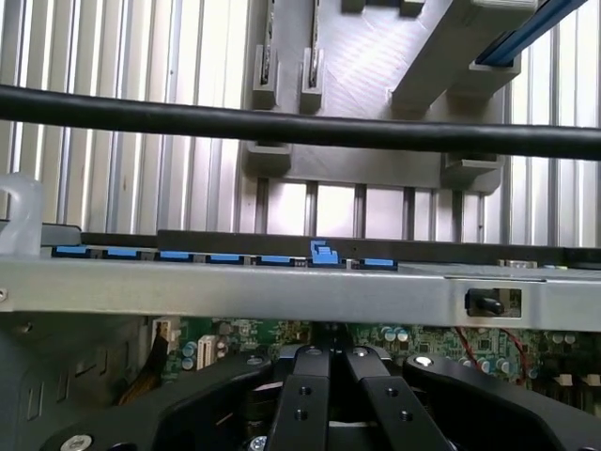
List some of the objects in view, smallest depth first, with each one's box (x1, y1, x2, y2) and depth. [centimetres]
- blue plastic clip: [55, 246, 87, 255], 14.1 cm
- blue plastic clip: [107, 248, 137, 257], 14.4 cm
- blue plastic clip: [260, 256, 291, 264], 14.4 cm
- blue plastic clip: [160, 251, 190, 260], 14.5 cm
- blue plastic clip: [209, 254, 240, 262], 14.6 cm
- white plastic part: [0, 173, 43, 257], 14.9 cm
- blue plastic clip: [311, 241, 339, 265], 15.6 cm
- white plastic part: [151, 316, 181, 353], 25.0 cm
- white plastic part: [554, 374, 574, 386], 25.7 cm
- white plastic part: [196, 335, 218, 369], 26.0 cm
- green circuit board: [163, 318, 601, 388], 27.4 cm
- white plastic part: [447, 55, 521, 99], 27.6 cm
- white plastic part: [252, 45, 279, 110], 27.8 cm
- white plastic part: [300, 48, 325, 114], 27.8 cm

